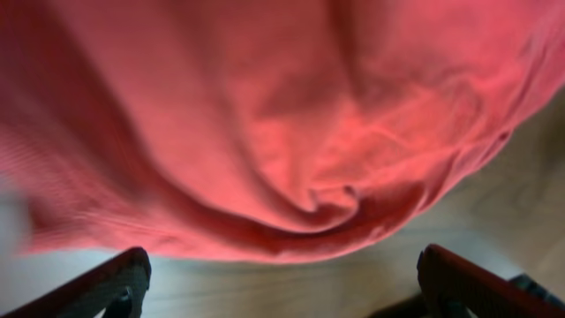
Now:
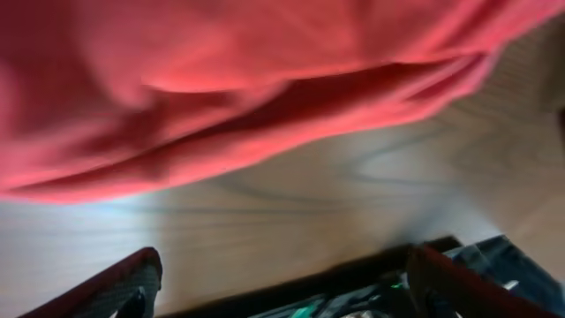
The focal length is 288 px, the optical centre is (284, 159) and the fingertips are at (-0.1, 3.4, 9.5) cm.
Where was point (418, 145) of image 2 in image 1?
[445, 200]
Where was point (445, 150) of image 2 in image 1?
[467, 202]
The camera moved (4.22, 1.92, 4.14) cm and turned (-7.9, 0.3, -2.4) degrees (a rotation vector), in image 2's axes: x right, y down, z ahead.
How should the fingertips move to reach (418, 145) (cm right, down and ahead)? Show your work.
In image 1: (445, 200)
Lens distortion: small, but there's too little parallax to triangulate reliably
Depth: about 24.1 cm
Right of the camera = (x - centre x) * depth / focal length = (418 - 284) * 24.1 / 288 = 11.2 cm
Down from the camera = (y - centre y) * depth / focal length = (145 - 159) * 24.1 / 288 = -1.2 cm
From the fingertips = (right, down, depth) - fingertips = (11.2, -1.2, 24.1) - (-0.1, 3.4, 9.5) = (11.3, -4.6, 14.6) cm
Between the fingers? no
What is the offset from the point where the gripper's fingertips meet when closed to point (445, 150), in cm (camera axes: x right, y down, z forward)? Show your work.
In image 1: (467, 202)
Lens distortion: small
With the camera's turn undone = (467, 202) rotated by (7.9, -0.3, 2.4) degrees = (461, 169)
Parallax in y = 169 - 150 = 19 px
Pixels from centre = 169 - 159 = 10 px
Depth = (focal length * move down - pixels from centre * move ahead) / parallax = (288 * 1.92 - 10 * 4.14) / 19 = (552.96 - 41.4) / 19 = 511.56 / 19 = 26.9 cm
Right of the camera: about 15.2 cm
Down from the camera: about -0.8 cm
From the fingertips = (right, down, depth) - fingertips = (15.2, -0.8, 26.9) - (-0.1, 3.4, 9.5) = (15.3, -4.2, 17.4) cm
Between the fingers? no
